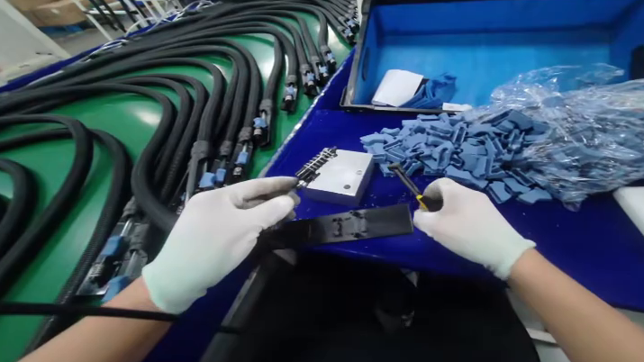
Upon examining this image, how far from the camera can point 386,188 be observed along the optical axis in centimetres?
46.9

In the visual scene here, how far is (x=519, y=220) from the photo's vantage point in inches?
15.17

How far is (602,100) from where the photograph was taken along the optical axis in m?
0.38

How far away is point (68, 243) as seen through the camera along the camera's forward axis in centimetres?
58.7

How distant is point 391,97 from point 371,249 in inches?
21.21

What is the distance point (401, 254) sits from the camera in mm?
416

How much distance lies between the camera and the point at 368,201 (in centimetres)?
45.7

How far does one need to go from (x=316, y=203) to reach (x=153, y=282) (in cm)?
25.7

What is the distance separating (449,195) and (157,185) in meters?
0.55

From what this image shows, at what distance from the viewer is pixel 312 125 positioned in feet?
2.02

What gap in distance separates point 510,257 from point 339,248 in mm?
219

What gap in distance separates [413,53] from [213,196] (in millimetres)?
740

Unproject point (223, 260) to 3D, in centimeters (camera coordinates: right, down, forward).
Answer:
(-7.9, 8.5, 25.4)

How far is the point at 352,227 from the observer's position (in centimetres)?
27.6

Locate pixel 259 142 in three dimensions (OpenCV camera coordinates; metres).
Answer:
(-0.138, -0.120, 0.656)

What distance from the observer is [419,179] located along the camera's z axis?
46.8cm

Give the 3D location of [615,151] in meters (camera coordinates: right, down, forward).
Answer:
(0.381, -0.049, 0.325)
